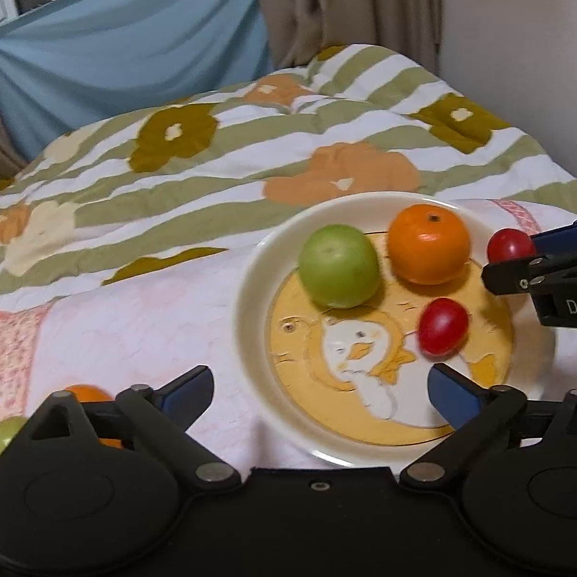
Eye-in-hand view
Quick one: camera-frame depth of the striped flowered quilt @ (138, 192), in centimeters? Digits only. 66.9
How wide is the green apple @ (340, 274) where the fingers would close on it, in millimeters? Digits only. 49
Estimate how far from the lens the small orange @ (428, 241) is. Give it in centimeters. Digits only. 21.4
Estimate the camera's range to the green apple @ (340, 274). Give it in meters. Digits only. 0.210
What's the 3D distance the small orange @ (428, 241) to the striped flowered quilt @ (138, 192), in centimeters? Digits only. 66.5
